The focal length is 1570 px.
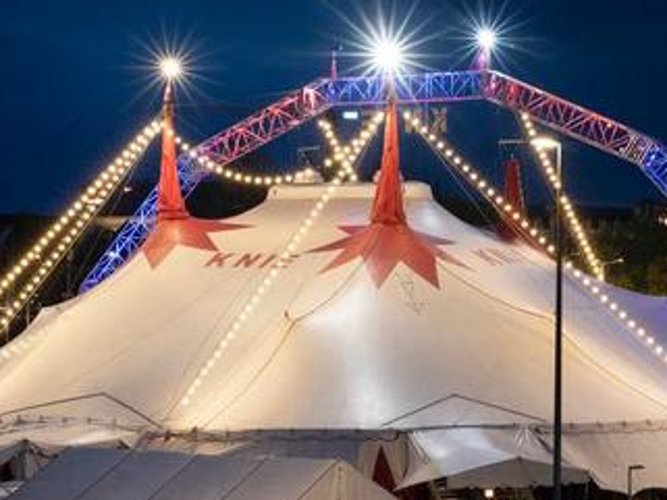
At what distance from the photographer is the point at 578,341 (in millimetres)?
41564

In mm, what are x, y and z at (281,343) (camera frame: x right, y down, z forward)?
(-1338, 2414, 40589)

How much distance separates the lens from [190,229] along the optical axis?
48553 mm

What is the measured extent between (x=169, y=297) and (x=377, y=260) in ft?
20.9

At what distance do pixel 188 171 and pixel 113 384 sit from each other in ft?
40.0

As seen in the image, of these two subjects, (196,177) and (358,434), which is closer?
(358,434)

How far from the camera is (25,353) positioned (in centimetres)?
4572

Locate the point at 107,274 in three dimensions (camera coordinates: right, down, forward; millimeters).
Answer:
(-7400, 819, 51782)

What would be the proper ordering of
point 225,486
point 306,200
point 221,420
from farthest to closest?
point 306,200, point 221,420, point 225,486

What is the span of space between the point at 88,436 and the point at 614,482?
12.8 m

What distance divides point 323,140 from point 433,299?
14.3 metres

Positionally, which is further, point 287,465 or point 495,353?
point 495,353

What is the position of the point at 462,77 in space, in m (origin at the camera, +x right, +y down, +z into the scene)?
(3.86, -5.16, 46.92)

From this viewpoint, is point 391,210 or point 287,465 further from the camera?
point 391,210

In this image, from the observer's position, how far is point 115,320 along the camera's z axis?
44942mm

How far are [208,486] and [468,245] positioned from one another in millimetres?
16835

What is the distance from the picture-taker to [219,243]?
156ft

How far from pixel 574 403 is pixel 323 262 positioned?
30.5ft

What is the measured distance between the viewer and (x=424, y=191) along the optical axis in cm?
4926

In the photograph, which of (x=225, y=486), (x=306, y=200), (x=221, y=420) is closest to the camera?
(x=225, y=486)

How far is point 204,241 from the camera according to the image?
47.8 metres

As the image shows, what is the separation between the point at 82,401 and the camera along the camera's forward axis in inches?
1619

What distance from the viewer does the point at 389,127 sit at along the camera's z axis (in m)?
44.0
